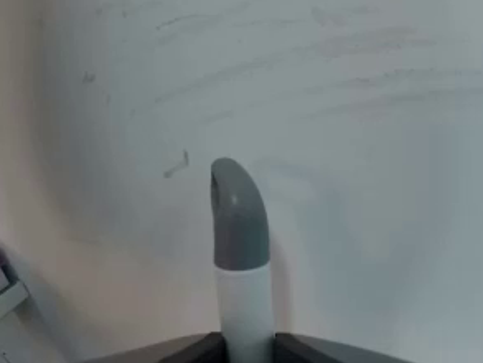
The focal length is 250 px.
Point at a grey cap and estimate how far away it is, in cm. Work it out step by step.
Pixel: (241, 230)
Edge pixels: (213, 215), (264, 212)
Span in the image = sqrt((264 - 213)^2 + (215 - 212)^2) = 51 px
Actual span: about 2.0 cm
Depth = focal length * actual span / span in the image = 250 * 2.0 / 51 = 9.8 cm
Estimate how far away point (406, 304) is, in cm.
12.1
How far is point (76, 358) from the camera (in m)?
0.31
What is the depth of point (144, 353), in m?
0.08
